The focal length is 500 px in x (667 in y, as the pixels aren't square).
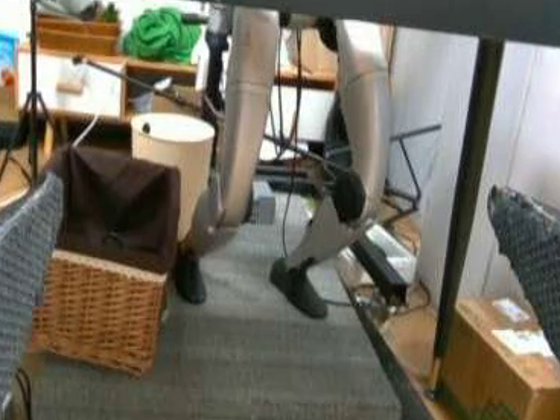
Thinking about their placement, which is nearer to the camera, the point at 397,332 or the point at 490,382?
the point at 490,382

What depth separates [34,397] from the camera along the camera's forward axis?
3.051ft

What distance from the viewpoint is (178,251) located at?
1.32m

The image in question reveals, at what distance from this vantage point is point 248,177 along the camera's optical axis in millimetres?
1059

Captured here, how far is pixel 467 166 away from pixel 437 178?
2.121 feet

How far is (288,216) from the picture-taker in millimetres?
1788

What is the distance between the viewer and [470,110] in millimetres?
1057

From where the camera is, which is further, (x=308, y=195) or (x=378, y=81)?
(x=308, y=195)

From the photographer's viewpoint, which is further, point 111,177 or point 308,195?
point 308,195

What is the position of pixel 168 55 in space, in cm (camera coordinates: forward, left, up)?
(222.1, 51.6, 53.5)

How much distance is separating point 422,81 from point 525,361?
3.958 ft

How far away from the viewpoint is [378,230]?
6.222 feet

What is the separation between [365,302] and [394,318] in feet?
0.49

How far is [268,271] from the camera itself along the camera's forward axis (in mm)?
1437

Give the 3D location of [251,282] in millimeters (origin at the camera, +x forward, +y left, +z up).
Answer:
(1368, 80, -147)

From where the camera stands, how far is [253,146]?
3.409 feet

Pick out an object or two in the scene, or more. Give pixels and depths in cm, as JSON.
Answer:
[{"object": "wicker basket", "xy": [105, 274], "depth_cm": 93.4}]

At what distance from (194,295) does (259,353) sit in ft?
0.73
